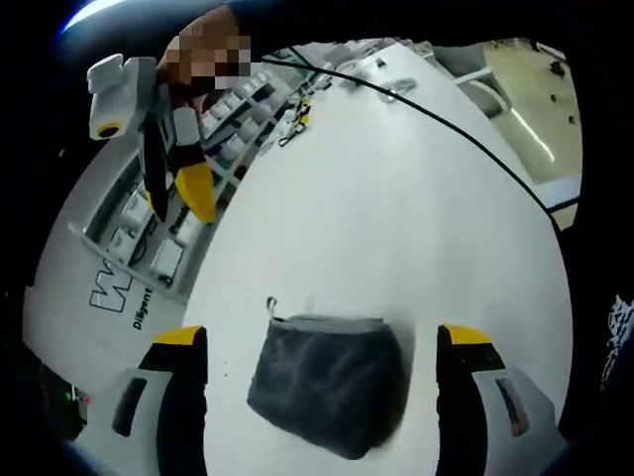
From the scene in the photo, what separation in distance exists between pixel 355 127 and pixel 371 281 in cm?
50.2

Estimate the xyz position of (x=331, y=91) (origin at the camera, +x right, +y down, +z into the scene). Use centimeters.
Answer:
(6.7, -90.5, 108.9)

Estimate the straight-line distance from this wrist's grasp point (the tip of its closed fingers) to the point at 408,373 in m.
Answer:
0.163

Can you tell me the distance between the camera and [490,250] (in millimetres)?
194

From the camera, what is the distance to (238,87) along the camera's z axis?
2.675 meters

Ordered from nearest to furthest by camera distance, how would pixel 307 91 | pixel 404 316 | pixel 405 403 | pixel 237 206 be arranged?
pixel 405 403, pixel 404 316, pixel 237 206, pixel 307 91

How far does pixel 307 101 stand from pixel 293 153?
55.0 centimetres

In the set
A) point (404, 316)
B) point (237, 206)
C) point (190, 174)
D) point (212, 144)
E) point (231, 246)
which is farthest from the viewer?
point (212, 144)

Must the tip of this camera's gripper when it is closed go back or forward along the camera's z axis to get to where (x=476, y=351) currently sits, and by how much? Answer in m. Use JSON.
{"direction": "back", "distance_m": 0.058}

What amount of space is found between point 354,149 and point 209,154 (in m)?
3.220

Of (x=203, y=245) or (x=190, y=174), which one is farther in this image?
(x=203, y=245)

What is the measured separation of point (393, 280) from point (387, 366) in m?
0.121

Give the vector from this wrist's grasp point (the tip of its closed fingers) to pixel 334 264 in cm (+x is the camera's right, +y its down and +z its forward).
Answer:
(2.6, -0.4, 23.8)

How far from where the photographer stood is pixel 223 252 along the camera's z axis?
0.797 metres

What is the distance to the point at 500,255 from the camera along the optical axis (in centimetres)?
18.1

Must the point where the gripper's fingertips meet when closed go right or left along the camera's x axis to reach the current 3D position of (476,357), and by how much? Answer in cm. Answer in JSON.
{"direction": "right", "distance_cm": 7.3}

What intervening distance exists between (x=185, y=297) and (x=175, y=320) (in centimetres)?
34.0

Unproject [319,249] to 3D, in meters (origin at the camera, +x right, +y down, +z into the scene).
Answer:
(-0.002, 0.023, 0.409)

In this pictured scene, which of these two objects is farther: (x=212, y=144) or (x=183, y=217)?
(x=212, y=144)

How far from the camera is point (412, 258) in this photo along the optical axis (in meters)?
0.268

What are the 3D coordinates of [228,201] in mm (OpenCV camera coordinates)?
(-1358, -522, 2874)

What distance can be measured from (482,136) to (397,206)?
221mm

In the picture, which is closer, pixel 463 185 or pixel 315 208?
pixel 463 185

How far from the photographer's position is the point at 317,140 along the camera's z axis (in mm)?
731

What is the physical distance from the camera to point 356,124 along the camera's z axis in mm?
593

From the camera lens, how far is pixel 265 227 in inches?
24.79

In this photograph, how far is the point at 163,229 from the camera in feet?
7.062
